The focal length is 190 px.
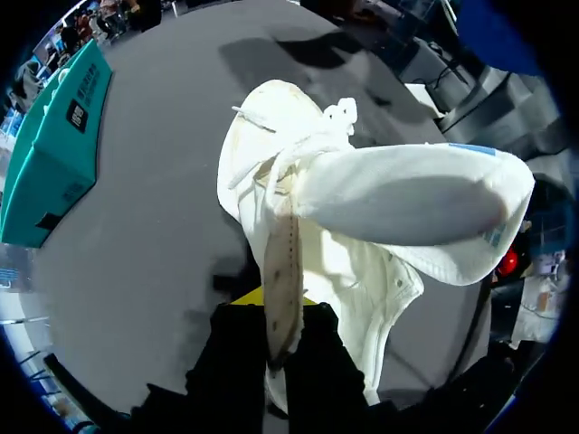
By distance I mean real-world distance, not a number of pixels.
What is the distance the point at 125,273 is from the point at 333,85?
1.340 feet

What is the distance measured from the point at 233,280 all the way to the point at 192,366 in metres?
0.136

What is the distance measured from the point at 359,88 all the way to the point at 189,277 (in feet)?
1.236

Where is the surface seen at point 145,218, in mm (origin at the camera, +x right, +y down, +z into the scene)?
(-166, 4, 190)

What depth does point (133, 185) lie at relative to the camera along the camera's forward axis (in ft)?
0.640

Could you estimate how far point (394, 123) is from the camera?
0.813ft

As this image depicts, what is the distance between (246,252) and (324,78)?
11.54 inches

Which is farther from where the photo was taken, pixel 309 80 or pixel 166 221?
pixel 309 80

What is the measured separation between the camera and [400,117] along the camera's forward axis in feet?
0.829

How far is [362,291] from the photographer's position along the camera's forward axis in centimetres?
18.8

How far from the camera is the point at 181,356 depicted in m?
0.162

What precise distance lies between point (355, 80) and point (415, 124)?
0.135m

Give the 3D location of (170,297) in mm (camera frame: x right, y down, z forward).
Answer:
(-127, 93, 177)

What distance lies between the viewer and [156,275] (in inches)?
7.06

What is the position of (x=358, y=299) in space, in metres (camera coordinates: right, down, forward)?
(0.086, 0.095, 0.188)

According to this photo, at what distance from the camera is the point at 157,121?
21.4 cm

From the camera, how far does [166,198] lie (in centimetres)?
19.7

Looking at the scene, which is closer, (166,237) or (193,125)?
(166,237)

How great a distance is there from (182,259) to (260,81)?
0.269m

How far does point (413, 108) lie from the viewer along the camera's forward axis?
0.870 ft

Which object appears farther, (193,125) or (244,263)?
(193,125)
